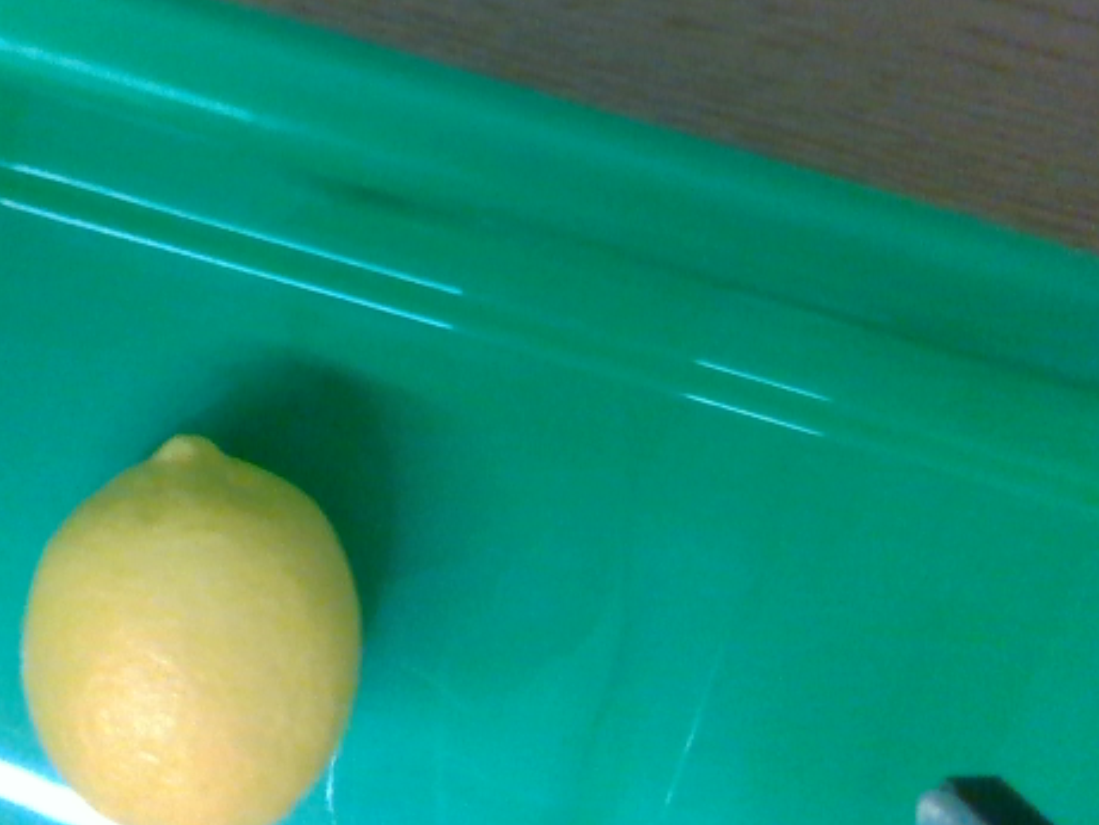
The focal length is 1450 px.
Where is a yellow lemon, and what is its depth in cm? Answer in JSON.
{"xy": [191, 616], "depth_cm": 21.7}
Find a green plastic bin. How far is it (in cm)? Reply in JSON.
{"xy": [764, 497], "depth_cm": 26.6}
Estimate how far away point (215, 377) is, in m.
0.27
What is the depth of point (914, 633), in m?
0.27
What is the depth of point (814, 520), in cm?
26.6
